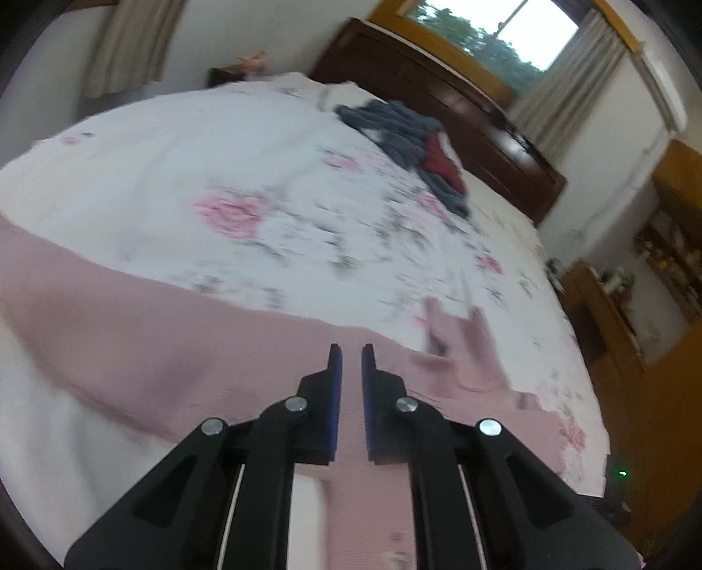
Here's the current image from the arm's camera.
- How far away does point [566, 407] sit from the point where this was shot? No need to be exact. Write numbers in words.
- Forty-seven centimetres.
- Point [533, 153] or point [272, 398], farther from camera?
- Point [533, 153].
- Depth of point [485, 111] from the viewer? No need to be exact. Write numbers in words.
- One hundred twenty-four centimetres.
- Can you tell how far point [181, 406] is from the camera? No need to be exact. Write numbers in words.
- Sixteen centimetres.
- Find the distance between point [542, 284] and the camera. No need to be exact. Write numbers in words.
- Ninety-eight centimetres.
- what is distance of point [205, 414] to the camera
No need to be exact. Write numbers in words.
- Seventeen centimetres.
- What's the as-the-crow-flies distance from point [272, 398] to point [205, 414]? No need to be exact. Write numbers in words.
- Six centimetres.
